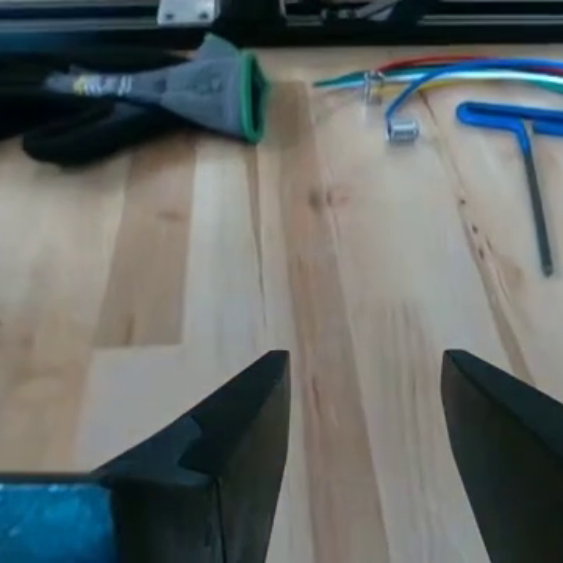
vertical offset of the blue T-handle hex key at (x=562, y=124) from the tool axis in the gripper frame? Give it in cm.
3.9 centimetres up
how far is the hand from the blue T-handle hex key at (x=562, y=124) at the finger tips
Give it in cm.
36.9 centimetres
